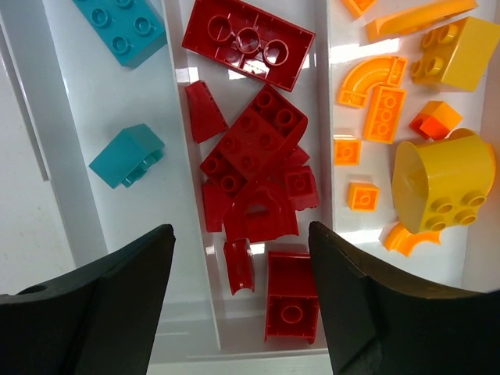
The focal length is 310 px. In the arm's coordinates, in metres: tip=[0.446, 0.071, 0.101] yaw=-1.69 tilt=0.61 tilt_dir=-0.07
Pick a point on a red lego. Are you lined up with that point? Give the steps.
Red lego: pixel (255, 43)
Going straight down, the gripper lands at: (246, 202)
Error right in the picture ≈ 0.007 m
Error up in the picture ≈ 0.090 m
Picture right, in the arm's axes = (cos(yaw), sin(yaw)) = (cos(-1.69), sin(-1.69)) = (-0.119, -0.993)
Picture up, in the arm's axes = (-sin(yaw), cos(yaw)) = (0.993, -0.119)
Move = error right × picture right + error up × picture up = 0.007 × (-0.119, -0.993) + 0.090 × (0.993, -0.119) = (0.089, -0.018) m
Target = tip + move = (0.446, 0.071) + (0.089, -0.018) = (0.535, 0.053) m
Length of the move = √(0.089² + (-0.018)²) = 0.091 m
Lined up (within 0.02 m)? 0.091 ≥ 0.02, so no
